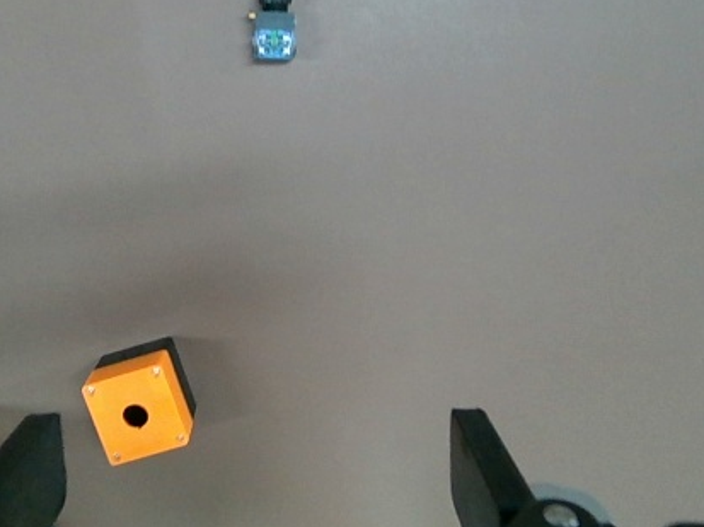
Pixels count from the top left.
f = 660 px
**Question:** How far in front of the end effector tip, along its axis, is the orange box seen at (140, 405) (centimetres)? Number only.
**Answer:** 38.4

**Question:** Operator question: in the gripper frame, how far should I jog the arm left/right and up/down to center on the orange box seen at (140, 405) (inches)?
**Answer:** 4.8 left, 6.9 down

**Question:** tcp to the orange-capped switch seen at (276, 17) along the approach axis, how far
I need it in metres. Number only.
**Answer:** 0.398

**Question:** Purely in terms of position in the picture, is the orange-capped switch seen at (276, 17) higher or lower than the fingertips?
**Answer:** higher

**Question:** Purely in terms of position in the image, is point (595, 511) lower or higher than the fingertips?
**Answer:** lower

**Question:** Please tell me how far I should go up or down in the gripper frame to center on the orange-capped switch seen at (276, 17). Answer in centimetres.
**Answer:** 15.1 up

